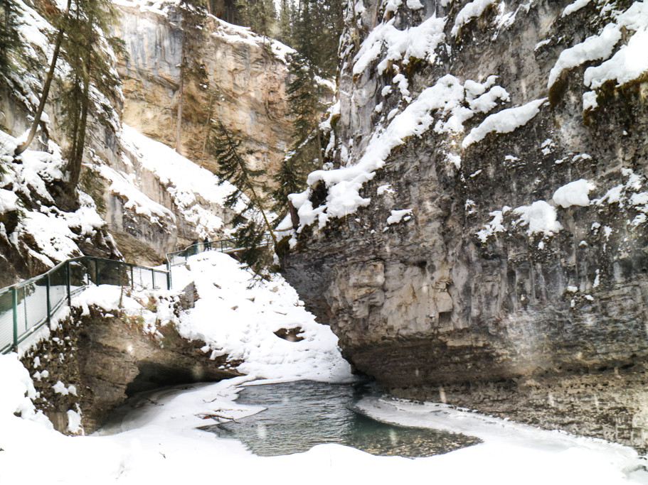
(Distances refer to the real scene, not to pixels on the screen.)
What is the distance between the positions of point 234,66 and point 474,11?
1230 inches

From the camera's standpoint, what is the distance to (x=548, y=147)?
796 centimetres

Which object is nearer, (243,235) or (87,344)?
(87,344)

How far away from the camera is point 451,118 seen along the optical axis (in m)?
9.73

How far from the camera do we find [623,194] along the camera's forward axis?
6836 mm

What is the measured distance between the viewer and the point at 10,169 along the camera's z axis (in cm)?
1191

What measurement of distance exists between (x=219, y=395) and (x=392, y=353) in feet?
20.0

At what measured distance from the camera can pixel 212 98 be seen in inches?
1403

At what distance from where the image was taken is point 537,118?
8.16m

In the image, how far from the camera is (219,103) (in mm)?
36541

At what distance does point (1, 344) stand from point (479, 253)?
355 inches

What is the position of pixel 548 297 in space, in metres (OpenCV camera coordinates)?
(4.18, 1.04, 7.96)

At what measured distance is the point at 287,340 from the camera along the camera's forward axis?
19870 millimetres

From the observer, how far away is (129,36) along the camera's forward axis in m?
32.6

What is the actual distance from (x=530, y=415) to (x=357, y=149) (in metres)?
8.67

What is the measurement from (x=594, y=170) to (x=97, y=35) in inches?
670

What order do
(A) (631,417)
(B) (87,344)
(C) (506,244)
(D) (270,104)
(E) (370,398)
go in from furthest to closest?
(D) (270,104) → (E) (370,398) → (B) (87,344) → (C) (506,244) → (A) (631,417)

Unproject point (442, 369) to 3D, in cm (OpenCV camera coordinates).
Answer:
(307, 329, 1099)

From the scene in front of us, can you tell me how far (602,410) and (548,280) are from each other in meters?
2.33

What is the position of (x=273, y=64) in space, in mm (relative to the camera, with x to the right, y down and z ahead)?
(-4640, -16345, 38692)

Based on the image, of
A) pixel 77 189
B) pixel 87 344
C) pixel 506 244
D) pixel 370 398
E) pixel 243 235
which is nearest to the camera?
pixel 506 244

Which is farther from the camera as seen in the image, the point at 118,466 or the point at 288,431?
the point at 288,431

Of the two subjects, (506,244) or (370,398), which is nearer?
(506,244)
